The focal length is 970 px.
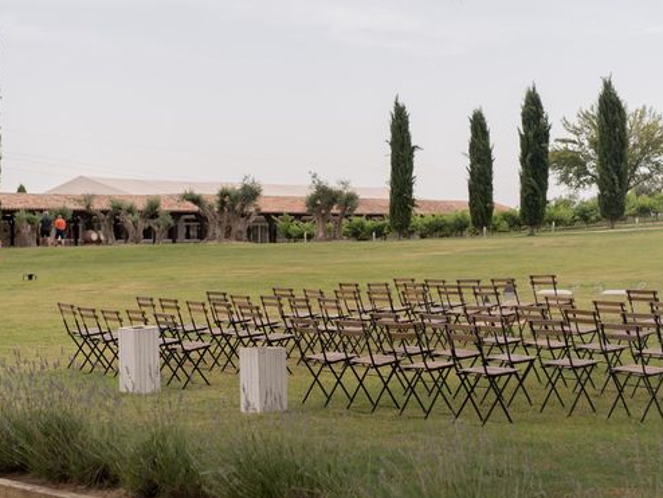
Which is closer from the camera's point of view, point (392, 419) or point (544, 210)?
point (392, 419)

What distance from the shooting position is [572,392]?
946 cm

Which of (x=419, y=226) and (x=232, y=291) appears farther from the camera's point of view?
(x=419, y=226)

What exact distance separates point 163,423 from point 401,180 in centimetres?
4513

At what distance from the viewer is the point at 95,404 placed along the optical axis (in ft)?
21.4

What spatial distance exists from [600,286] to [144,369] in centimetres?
1424

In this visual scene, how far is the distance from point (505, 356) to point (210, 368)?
3521 millimetres

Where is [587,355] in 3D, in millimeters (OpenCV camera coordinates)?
(3077, 1276, 11796)

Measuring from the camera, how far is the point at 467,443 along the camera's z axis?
6.26 meters

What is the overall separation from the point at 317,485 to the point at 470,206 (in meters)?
47.2

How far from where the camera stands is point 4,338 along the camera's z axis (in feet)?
49.9

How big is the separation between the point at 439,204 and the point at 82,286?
49240mm

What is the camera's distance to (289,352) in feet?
41.1

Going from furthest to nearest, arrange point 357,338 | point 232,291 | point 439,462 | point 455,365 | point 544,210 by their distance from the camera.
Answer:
point 544,210 → point 232,291 → point 357,338 → point 455,365 → point 439,462

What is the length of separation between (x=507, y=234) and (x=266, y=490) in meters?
46.1

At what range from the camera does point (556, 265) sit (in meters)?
27.4

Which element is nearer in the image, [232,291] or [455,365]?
[455,365]

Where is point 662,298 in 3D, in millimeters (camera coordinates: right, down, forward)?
(6538, 981, 19395)

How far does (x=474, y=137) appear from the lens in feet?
169

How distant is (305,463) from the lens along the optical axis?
506 centimetres

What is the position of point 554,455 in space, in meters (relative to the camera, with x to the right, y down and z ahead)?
(1.50, 1.39, 6.57)

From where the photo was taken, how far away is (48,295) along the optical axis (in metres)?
23.4

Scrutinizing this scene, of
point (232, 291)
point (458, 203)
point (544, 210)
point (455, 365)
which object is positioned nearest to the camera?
point (455, 365)
